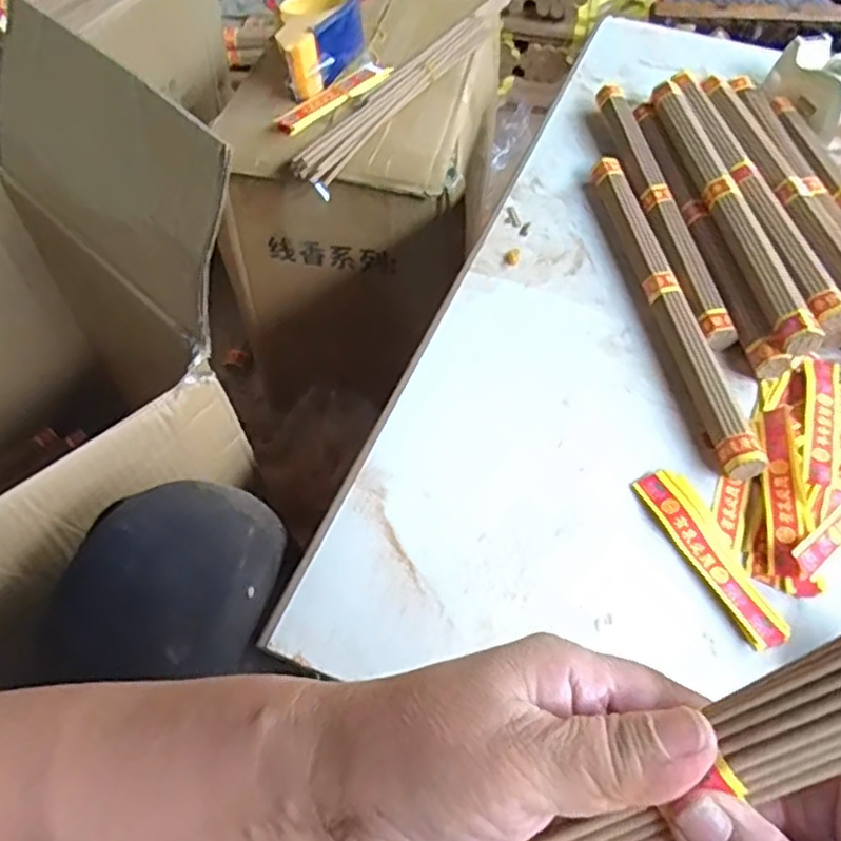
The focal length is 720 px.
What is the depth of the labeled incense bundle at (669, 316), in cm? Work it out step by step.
Edges: (594, 165), (750, 477)
Actual span: about 26.5 cm
Apparent span = sqrt((750 - 594)^2 + (477 - 165)^2) = 349 px
Distance = focal length * actual span / apparent span = 720 * 26.5 / 349 = 54.7 cm
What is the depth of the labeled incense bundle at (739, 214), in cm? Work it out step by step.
Edges: (658, 85), (822, 340)
Actual span: about 24.7 cm
Apparent span = sqrt((822 - 658)^2 + (340 - 85)^2) = 303 px
Distance = focal length * actual span / apparent span = 720 * 24.7 / 303 = 58.7 cm
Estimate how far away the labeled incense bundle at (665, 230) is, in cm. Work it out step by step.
Edges: (603, 88), (727, 347)
Actual span: about 24.6 cm
Apparent span = sqrt((727 - 603)^2 + (347 - 88)^2) = 287 px
Distance = focal length * actual span / apparent span = 720 * 24.6 / 287 = 61.7 cm
